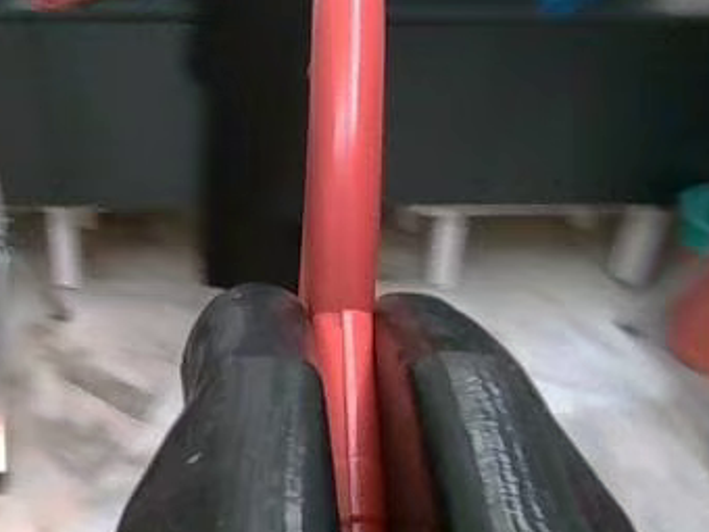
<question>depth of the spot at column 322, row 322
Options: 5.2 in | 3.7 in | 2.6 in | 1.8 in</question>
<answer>3.7 in</answer>
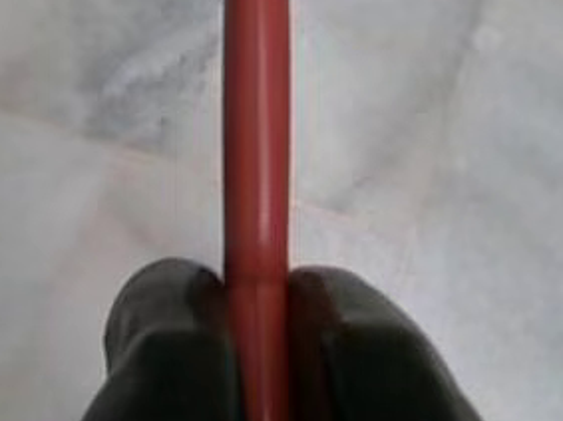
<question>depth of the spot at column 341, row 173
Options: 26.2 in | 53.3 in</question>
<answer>26.2 in</answer>
